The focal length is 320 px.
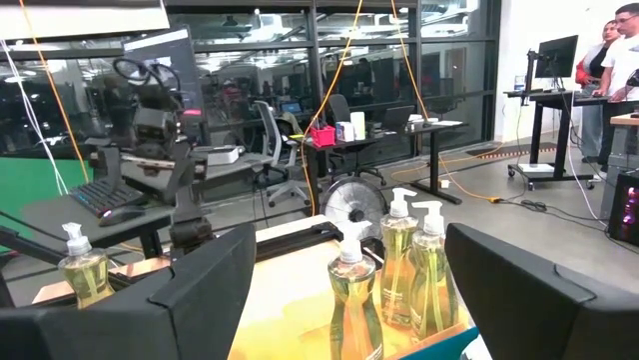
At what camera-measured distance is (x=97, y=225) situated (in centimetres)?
98.2

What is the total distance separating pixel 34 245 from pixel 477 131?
583.2 centimetres

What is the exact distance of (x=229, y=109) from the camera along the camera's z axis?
12.230 ft

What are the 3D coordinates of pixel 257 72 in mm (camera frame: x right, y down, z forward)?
(-780, -1262, 3772)

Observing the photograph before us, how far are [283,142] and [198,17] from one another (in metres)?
1.62

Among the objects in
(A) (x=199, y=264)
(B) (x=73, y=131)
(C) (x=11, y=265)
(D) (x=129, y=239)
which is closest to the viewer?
(A) (x=199, y=264)

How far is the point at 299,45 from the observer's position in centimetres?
385.1

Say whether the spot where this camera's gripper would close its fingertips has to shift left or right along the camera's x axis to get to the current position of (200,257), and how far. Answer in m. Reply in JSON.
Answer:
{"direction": "left", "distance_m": 0.040}

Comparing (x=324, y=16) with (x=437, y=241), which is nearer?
(x=437, y=241)

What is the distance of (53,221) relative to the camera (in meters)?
1.05

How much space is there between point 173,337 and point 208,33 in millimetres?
4017

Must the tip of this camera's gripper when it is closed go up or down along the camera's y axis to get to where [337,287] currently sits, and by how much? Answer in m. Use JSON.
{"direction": "down", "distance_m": 0.117}

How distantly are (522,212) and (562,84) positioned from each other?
1.39 meters

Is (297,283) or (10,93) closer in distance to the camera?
(297,283)

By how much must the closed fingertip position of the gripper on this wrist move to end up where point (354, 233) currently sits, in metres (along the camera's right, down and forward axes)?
(0.029, 0.049, 0.305)

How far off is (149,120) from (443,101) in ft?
16.61

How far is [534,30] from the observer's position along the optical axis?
4.68m

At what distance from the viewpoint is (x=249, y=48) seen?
366.5 centimetres

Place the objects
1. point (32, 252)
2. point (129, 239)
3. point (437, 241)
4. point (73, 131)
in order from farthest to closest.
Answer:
point (73, 131) → point (129, 239) → point (32, 252) → point (437, 241)

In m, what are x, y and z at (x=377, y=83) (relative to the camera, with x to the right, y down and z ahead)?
(0.741, -1.327, 4.420)

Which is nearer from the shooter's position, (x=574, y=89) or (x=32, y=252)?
(x=32, y=252)

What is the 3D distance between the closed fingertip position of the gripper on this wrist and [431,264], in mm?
402

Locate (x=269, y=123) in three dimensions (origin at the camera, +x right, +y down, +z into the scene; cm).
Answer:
(-58.2, -60.7, 344.6)

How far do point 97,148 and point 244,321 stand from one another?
0.40 m

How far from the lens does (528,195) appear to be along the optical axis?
3.42 meters

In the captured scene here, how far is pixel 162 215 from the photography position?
100.1 centimetres

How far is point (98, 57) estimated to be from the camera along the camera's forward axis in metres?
3.27
